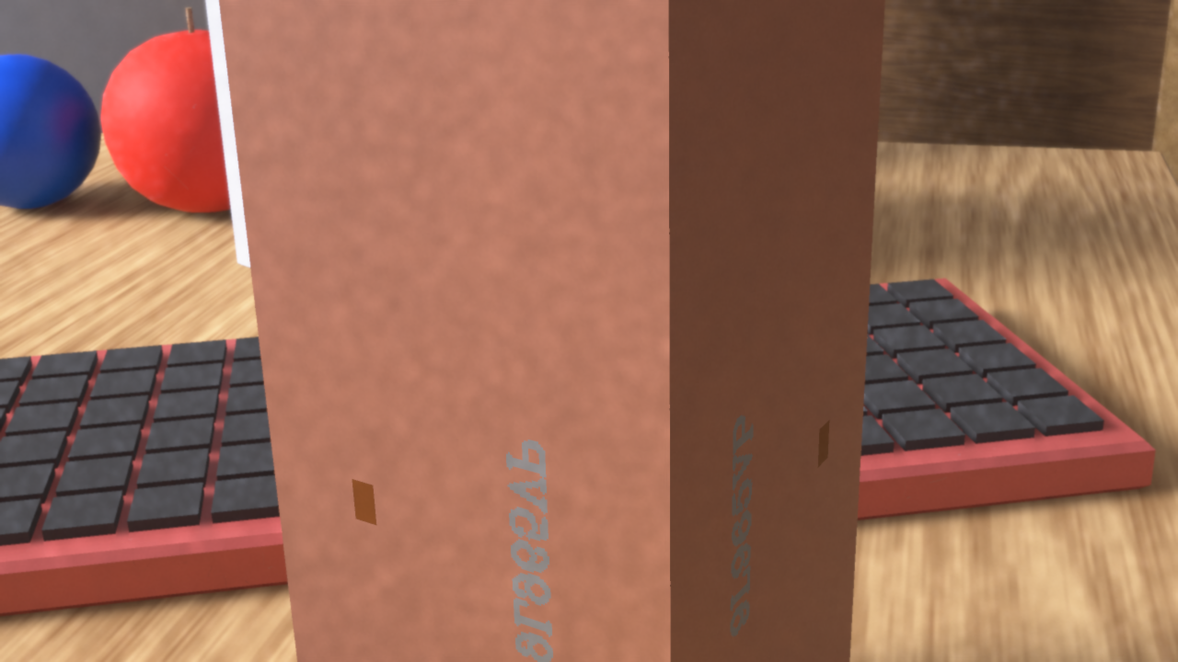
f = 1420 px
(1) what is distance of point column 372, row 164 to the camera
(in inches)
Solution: roughly 7.3 in
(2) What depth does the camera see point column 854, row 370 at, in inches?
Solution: roughly 9.0 in
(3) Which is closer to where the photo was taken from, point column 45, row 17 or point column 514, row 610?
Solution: point column 514, row 610
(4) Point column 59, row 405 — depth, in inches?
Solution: roughly 15.4 in
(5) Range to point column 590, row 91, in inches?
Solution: roughly 6.5 in
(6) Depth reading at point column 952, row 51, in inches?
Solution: roughly 111.2 in
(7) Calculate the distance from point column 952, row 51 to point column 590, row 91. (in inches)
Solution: roughly 110.5 in
